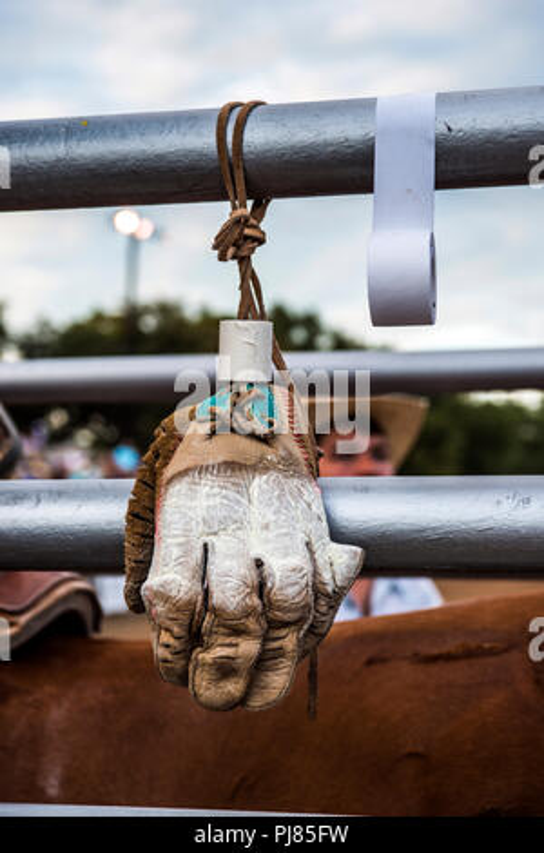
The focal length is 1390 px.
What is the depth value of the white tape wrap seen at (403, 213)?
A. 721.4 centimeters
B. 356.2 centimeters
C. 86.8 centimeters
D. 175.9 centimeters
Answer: C. 86.8 centimeters
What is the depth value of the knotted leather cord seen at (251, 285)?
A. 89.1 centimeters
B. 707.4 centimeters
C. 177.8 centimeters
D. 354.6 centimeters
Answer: A. 89.1 centimeters
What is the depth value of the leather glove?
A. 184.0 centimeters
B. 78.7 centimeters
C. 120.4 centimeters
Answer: B. 78.7 centimeters
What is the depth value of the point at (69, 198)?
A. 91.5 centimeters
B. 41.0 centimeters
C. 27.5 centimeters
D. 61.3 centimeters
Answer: A. 91.5 centimeters
